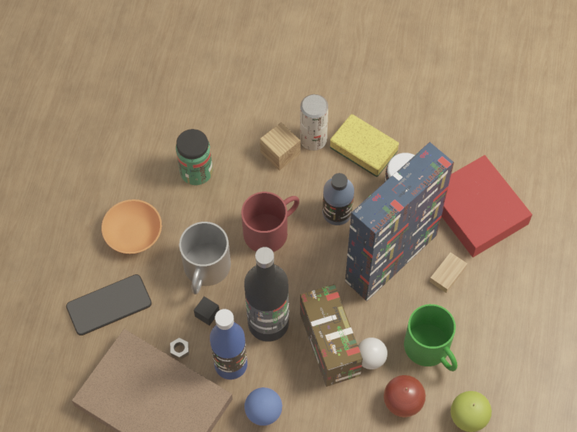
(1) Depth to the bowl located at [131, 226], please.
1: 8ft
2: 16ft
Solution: 1
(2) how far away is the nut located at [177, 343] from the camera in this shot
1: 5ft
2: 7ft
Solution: 2
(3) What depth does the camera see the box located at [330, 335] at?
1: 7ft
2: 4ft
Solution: 1
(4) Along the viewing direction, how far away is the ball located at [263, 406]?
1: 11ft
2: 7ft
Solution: 2
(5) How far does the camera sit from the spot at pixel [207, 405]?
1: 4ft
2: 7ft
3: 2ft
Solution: 2
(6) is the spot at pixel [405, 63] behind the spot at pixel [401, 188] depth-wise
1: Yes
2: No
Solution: 1
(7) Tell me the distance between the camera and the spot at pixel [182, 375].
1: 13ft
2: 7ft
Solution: 2
